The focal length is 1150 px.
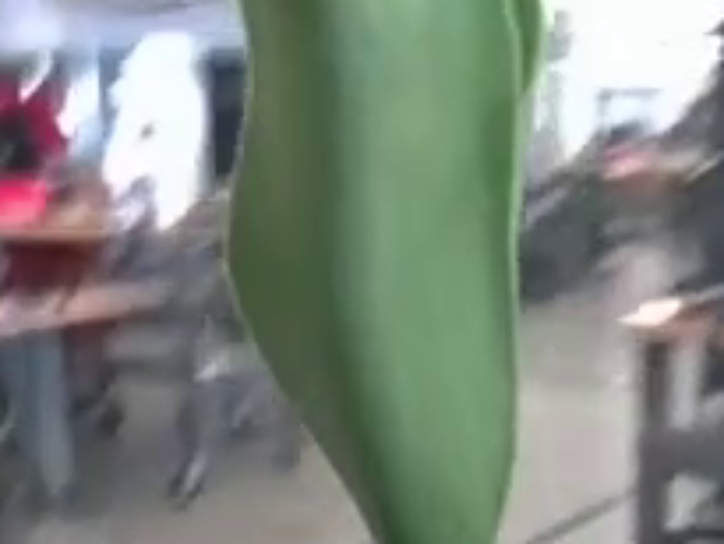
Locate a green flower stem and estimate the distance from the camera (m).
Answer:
(383, 210), 0.086 m

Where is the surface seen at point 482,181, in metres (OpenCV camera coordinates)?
(0.009, -0.007, 0.089)

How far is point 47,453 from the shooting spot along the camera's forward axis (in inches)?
153.33

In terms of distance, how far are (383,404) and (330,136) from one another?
0.02 meters

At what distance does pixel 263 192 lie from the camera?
3.54 inches

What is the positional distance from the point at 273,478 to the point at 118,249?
1011 mm

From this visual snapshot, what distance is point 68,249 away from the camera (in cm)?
387.2

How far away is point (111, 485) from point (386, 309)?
4.19 m

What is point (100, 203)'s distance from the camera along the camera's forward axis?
3.85 meters

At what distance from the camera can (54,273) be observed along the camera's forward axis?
3.87 m

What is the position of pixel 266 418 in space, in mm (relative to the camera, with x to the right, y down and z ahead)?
(-381, 587, 4490)

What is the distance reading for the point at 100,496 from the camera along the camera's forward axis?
3.98m

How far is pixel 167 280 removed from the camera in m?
3.93

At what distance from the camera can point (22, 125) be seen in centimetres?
453.9
